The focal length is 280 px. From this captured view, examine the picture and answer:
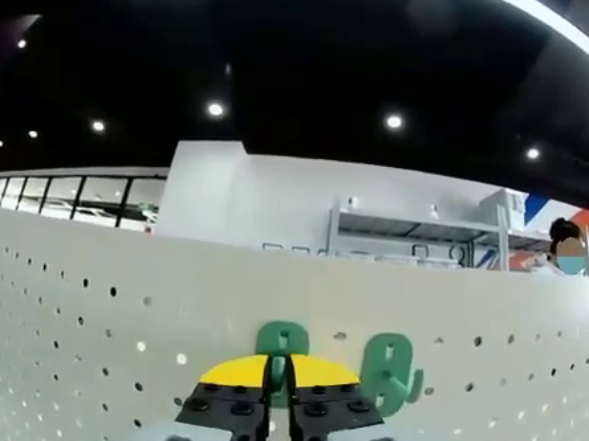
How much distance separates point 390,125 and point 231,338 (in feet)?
8.555

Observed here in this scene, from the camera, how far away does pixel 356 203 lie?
6.900 feet

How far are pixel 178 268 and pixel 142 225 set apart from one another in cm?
360.8

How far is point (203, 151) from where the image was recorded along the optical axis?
107.60 inches

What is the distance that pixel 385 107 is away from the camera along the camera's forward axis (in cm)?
239.3

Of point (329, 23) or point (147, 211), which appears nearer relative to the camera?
point (329, 23)

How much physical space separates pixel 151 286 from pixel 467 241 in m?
2.902

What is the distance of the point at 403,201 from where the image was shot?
105.26 inches

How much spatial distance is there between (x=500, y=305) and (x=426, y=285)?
52 millimetres

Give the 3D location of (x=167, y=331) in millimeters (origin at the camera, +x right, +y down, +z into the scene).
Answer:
(-66, 58, 128)

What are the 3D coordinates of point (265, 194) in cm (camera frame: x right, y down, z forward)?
(-28.1, -26.2, 276.0)

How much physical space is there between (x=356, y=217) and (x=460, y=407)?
2.043 meters

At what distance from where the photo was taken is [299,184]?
109.58 inches

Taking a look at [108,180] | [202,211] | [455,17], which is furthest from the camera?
[108,180]

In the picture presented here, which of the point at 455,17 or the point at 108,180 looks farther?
the point at 108,180

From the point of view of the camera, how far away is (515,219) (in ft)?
6.613

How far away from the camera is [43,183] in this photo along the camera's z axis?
362.3 centimetres

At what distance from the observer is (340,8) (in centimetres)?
159.0

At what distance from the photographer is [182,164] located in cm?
268.9

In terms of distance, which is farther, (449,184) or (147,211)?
(147,211)

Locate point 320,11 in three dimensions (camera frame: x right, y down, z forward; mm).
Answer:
(213, -1542, 1638)

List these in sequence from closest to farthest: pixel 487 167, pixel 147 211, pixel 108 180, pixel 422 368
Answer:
pixel 422 368 → pixel 487 167 → pixel 147 211 → pixel 108 180

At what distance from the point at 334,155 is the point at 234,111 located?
1.162 m
